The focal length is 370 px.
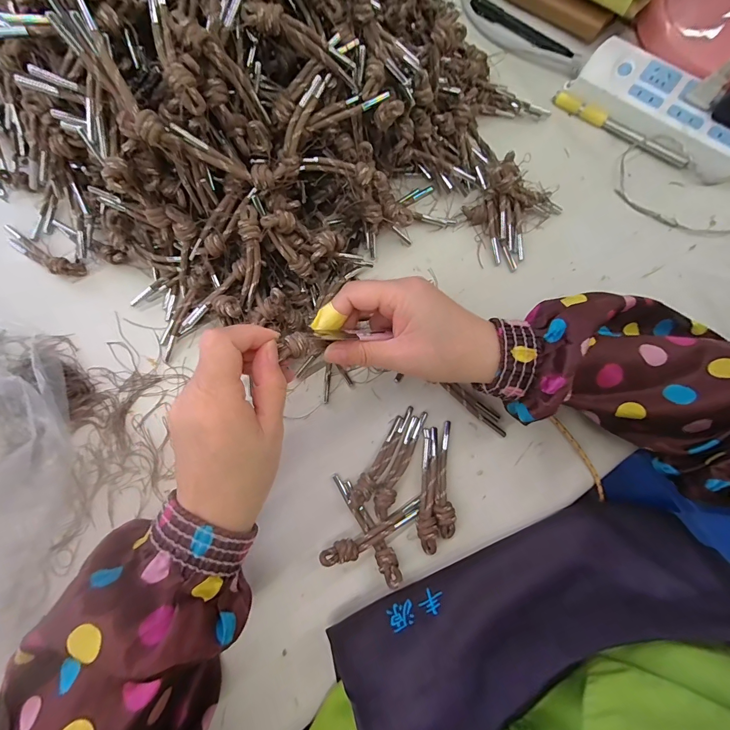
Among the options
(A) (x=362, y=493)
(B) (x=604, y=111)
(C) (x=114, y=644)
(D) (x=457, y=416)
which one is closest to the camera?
(C) (x=114, y=644)

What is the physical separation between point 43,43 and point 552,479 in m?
0.467

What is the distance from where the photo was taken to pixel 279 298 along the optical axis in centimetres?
28.5

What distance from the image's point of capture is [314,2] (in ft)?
0.880

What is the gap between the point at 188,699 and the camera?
0.241 m

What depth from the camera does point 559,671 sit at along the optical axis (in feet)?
0.610

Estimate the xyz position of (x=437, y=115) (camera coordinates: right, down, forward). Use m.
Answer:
(0.065, -0.224, 0.335)

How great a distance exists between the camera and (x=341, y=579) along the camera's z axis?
0.923ft

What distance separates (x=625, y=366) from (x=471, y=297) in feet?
0.450

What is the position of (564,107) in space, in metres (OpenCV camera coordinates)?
(0.215, -0.278, 0.403)

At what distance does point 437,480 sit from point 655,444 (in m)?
0.158

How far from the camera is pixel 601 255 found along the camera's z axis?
0.352m

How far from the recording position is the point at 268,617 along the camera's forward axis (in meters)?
0.274

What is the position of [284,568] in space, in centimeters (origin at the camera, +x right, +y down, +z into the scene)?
(-6.1, 15.5, 28.4)

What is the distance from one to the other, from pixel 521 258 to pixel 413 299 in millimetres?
174

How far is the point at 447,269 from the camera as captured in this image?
0.351m

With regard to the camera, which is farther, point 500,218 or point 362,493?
point 500,218

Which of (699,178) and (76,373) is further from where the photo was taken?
(699,178)

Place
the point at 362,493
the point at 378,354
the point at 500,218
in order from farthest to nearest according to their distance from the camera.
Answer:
the point at 500,218, the point at 362,493, the point at 378,354

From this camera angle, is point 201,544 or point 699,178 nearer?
point 201,544

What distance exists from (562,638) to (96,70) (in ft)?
1.373

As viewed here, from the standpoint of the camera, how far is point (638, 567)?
0.239 metres

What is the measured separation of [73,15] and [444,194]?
0.291m
